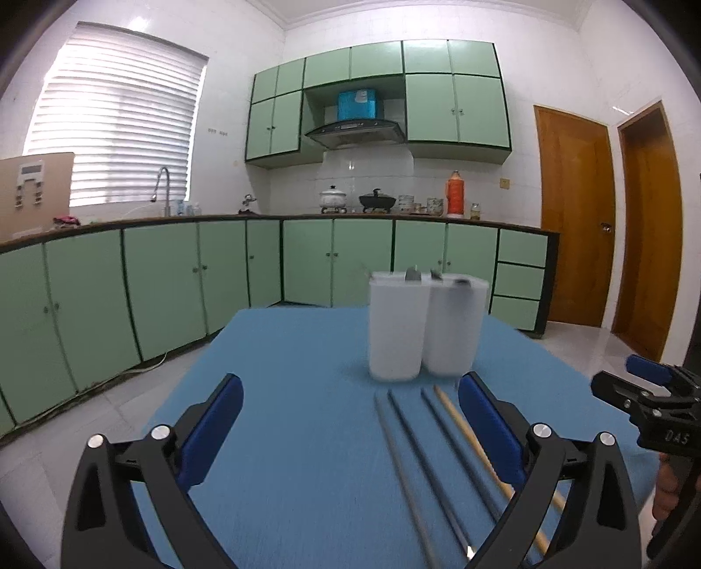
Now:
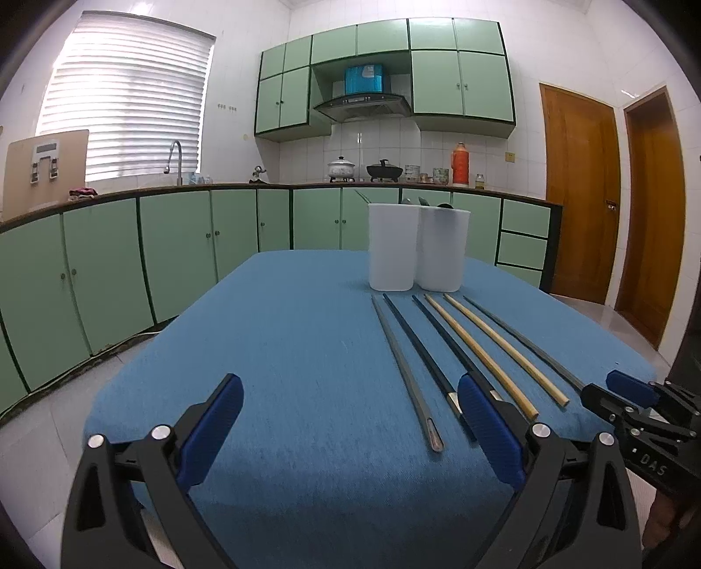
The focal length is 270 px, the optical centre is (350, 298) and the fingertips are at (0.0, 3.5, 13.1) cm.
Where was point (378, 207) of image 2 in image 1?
[382, 288]
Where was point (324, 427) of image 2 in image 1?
out of view
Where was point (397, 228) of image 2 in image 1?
[403, 311]
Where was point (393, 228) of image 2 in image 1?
[399, 311]
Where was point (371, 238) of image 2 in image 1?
[372, 317]
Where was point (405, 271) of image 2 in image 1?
[412, 357]
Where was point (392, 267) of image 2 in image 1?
[397, 354]
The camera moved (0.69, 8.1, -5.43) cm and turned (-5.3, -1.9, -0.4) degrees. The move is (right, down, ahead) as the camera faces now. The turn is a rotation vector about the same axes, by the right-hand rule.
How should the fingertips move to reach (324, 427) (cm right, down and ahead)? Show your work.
Same point in image 1: out of view, so can't triangulate
Depth ≈ 14.6 cm
Right of the camera ≈ -1.5 cm
Down from the camera ≈ 7.6 cm
Offset = (right, down, depth) - fingertips = (-1.5, 7.6, 14.6) - (0.0, 3.5, 13.1) = (-1.5, 4.1, 1.5) cm
Would closing now pinch that exact spot? no
